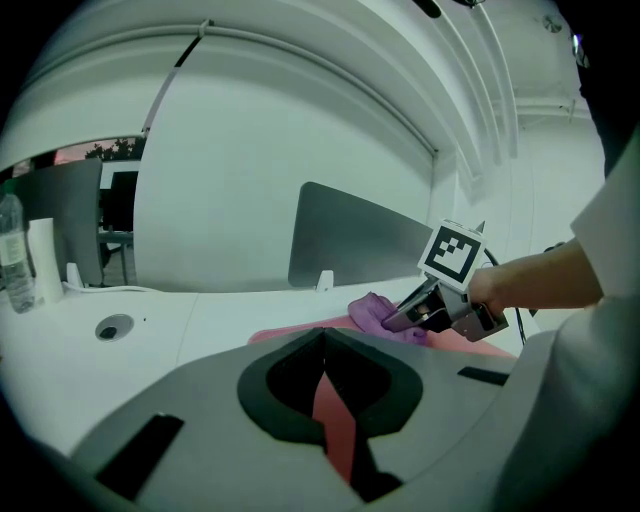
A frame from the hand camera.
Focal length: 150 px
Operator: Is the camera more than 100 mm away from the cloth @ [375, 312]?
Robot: Yes
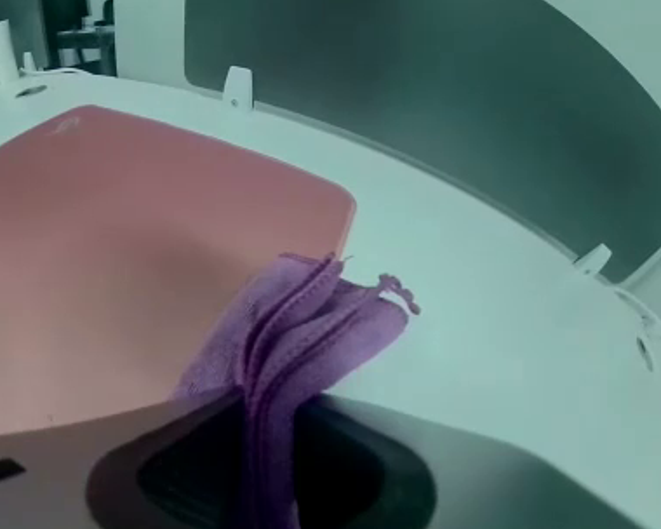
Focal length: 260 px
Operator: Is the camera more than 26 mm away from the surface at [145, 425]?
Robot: Yes
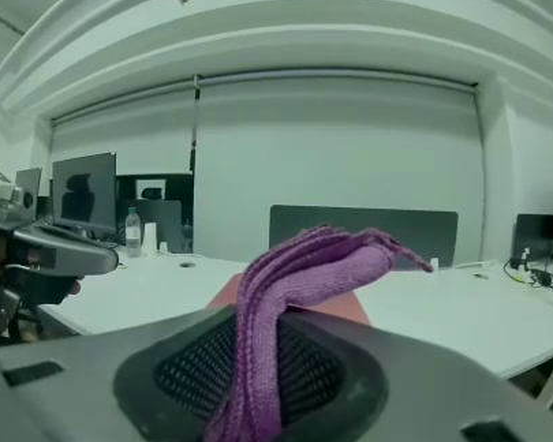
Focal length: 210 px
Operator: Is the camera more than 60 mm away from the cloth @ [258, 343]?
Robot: Yes
